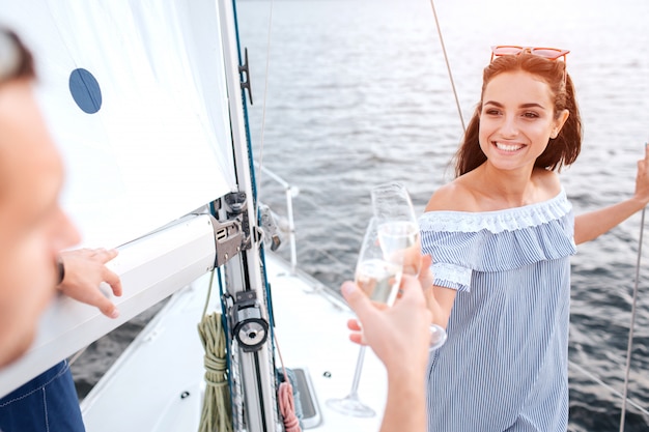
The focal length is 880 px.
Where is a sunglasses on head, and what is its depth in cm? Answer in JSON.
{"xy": [529, 50], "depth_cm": 148.0}
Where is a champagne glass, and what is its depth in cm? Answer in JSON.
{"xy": [376, 290], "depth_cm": 102.2}
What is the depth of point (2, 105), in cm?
79.1
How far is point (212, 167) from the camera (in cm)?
142.5
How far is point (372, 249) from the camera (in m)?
1.107
